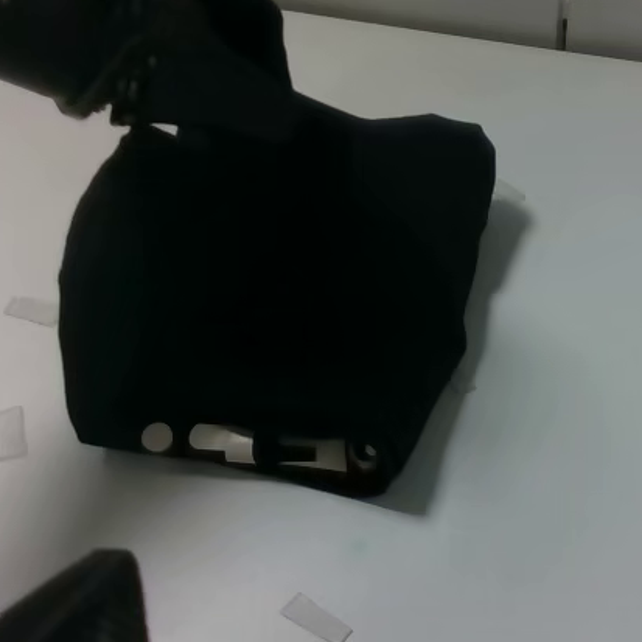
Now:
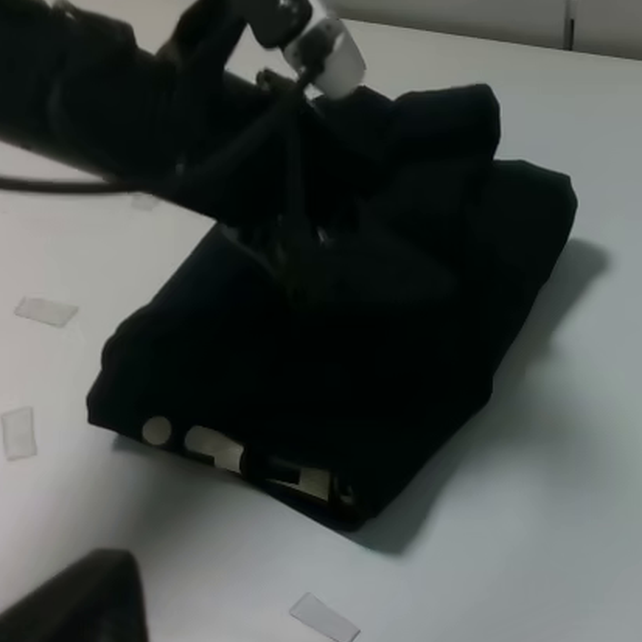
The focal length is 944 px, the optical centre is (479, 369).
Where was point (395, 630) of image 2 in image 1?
[388, 629]
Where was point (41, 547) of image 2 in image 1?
[31, 548]
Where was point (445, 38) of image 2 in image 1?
[437, 37]
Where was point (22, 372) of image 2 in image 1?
[12, 371]
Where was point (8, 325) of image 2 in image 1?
out of view
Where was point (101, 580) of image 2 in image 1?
on the gripper
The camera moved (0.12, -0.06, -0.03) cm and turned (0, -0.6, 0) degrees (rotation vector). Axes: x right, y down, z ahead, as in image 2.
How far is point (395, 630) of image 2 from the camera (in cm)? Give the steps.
Match in image 1: (388, 629)
Lens distortion: small
With the camera's turn undone = (388, 629) rotated by (0, 0.6, 0) degrees = (398, 629)
Shift in x = 398 - 395 = 3 px, too small to triangulate
Depth by eye ≈ 39.7 cm
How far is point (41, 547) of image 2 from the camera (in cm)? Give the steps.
Match in image 1: (31, 548)
Lens distortion: too large to triangulate
Depth by eye ≈ 41.9 cm
